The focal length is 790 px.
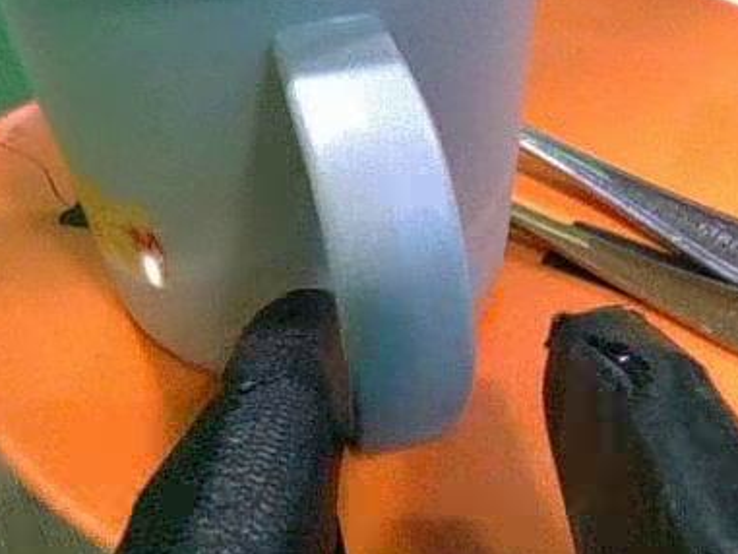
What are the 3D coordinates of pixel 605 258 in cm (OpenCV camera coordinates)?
(4.6, -0.4, 15.3)

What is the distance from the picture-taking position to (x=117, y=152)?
0.098 metres

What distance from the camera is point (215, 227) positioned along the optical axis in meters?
0.101

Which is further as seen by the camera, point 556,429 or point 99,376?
point 99,376

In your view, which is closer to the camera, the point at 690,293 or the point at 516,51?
the point at 516,51

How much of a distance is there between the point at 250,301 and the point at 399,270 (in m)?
0.045

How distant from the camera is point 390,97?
77 millimetres

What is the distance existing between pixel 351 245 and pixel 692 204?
11.5 centimetres

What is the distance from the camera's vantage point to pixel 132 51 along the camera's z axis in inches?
3.36

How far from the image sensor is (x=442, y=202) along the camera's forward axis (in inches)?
2.88

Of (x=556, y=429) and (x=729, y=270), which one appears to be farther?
(x=729, y=270)

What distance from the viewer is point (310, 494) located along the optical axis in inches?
2.63

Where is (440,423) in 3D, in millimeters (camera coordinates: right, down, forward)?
(8, 16, 85)

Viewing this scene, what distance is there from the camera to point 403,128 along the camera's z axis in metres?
0.075

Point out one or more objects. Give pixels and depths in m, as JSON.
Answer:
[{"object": "spoon", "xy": [692, 223], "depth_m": 0.158}]

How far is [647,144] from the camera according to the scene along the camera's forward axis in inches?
7.60

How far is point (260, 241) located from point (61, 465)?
0.045 metres

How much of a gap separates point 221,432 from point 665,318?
102 millimetres
